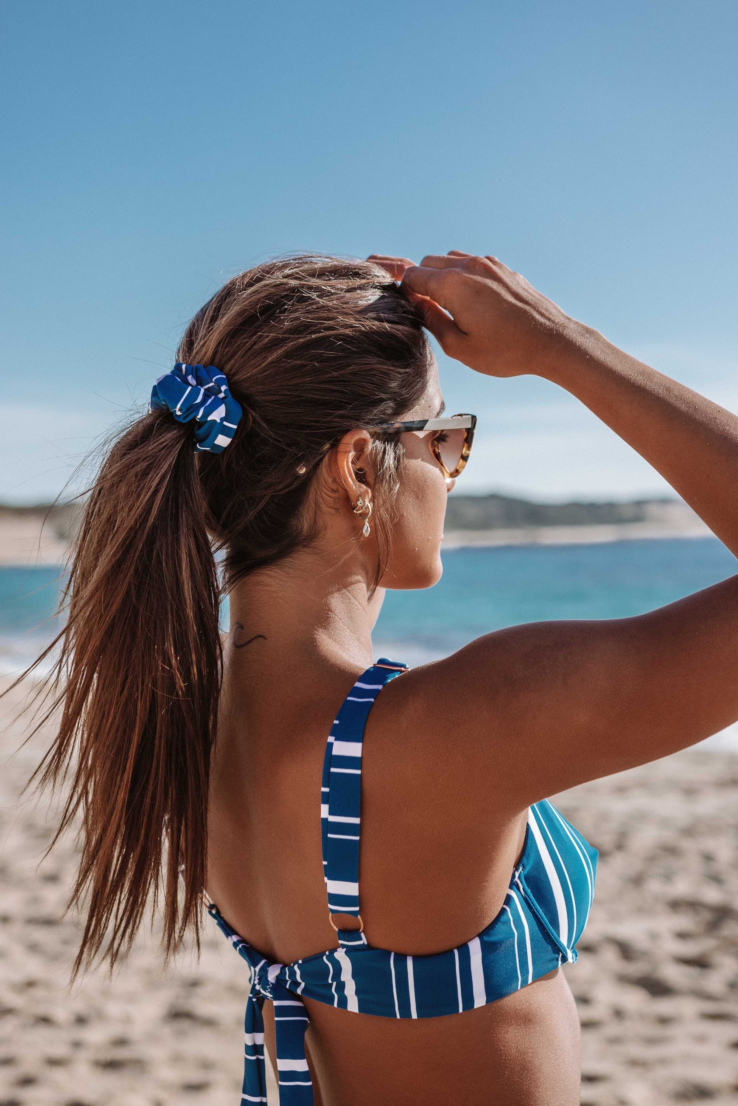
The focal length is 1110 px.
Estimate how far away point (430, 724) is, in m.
0.639
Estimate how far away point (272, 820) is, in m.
0.708
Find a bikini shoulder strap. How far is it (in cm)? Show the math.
Position in the image: (348, 796)
Edges: (339, 940), (380, 657)
Size in the image = sqrt((380 - 339)**2 + (940 - 657)**2) = 286 px
Physical size ~ 17.0 cm
Depth = focal length * physical size / size in the image = 1110 * 17.0 / 286 = 66.0 cm
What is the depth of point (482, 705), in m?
0.627
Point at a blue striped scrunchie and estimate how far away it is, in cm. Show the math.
Position in the image: (199, 404)
Edges: (169, 373), (231, 439)
Size in the image = sqrt((231 - 169)**2 + (439 - 373)**2) = 91 px
Physical size ~ 6.2 cm
Depth = focal length * physical size / size in the image = 1110 * 6.2 / 91 = 75.6 cm
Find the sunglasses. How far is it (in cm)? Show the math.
Position in the image: (440, 438)
Edges: (366, 427), (470, 447)
Size in the image = sqrt((470 - 366)**2 + (447 - 427)**2) = 106 px
Physical size ~ 8.0 cm
Depth = focal length * physical size / size in the image = 1110 * 8.0 / 106 = 83.8 cm
